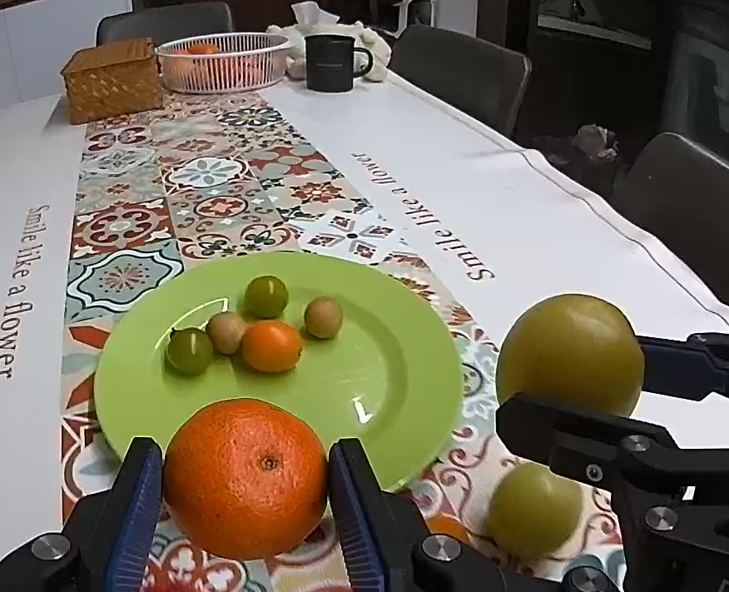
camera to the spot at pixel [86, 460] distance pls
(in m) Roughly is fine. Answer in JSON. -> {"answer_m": 0.24}
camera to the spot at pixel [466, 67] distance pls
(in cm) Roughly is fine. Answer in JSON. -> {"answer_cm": 82}
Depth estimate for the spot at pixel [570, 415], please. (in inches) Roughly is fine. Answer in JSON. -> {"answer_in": 5}
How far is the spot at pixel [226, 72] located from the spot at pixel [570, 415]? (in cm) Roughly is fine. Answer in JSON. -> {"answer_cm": 82}
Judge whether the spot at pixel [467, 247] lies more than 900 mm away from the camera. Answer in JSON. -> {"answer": false}
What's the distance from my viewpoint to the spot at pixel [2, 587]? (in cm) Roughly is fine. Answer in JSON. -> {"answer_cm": 5}
